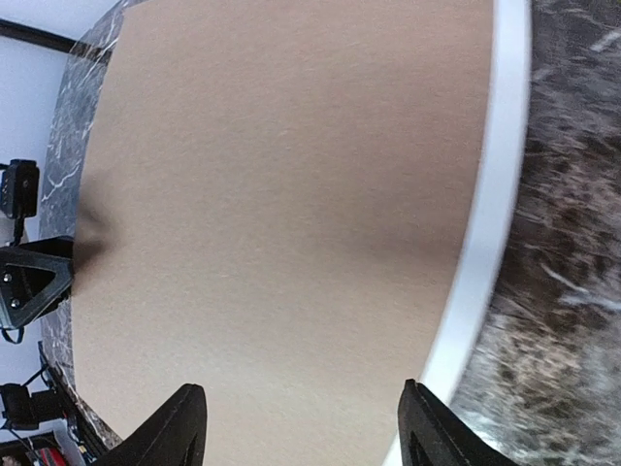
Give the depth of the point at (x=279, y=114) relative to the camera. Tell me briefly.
From where the picture was taken, the point at (x=279, y=114) is about 7.0 inches away.
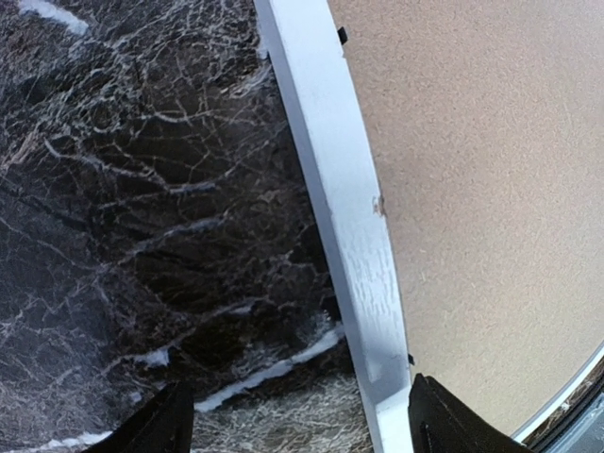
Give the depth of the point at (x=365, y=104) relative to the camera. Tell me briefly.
From where the picture was taken, the point at (x=365, y=104) is about 3.4 inches away.
